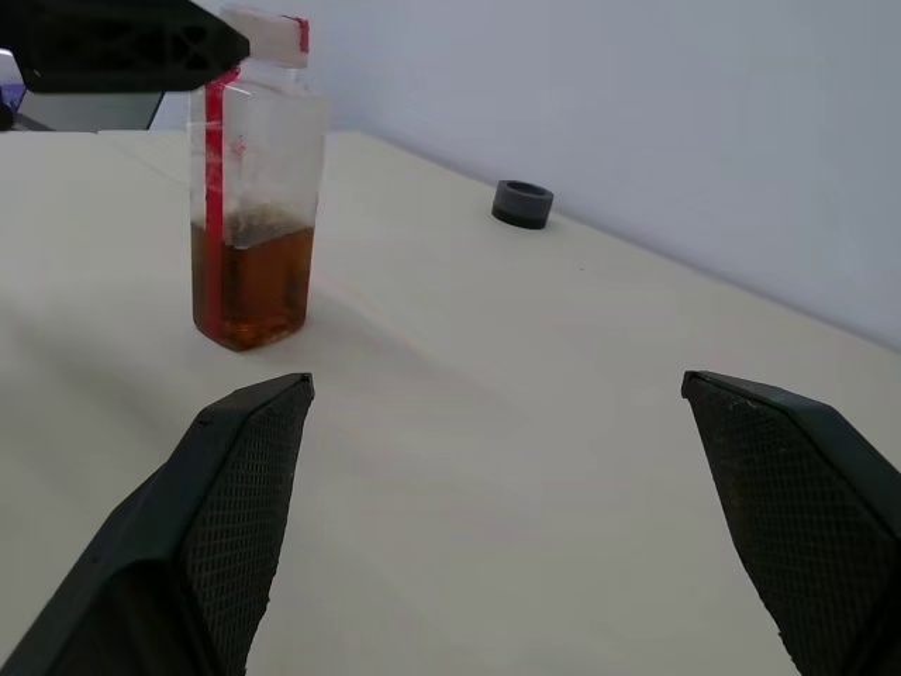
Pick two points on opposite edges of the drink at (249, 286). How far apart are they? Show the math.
Real size ≈ 5.9 cm
Edges: (193, 286), (307, 286)
Size in the image = 307 - 193 = 114 px
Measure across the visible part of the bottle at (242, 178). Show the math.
Real size ≈ 6.1 cm
Edges: (192, 176), (319, 182)
Size in the image = √((319 - 192)² + (182 - 176)²) = 127 px
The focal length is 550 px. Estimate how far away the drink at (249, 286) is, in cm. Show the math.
Distance from the camera = focal length × real size / size in the image = 550 × 5.9 / 114 = 28.5 cm
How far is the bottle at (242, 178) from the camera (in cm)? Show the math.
Distance from the camera = focal length × real size / size in the image = 550 × 6.1 / 127 = 26.4 cm
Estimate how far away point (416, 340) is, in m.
0.338
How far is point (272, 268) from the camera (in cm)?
28.4
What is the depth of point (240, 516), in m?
0.069
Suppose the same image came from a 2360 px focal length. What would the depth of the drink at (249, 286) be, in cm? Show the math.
Distance from the camera = focal length × real size / size in the image = 2360 × 5.9 / 114 = 122.1 cm
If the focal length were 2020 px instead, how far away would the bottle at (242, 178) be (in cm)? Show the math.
Distance from the camera = focal length × real size / size in the image = 2020 × 6.1 / 127 = 97.0 cm
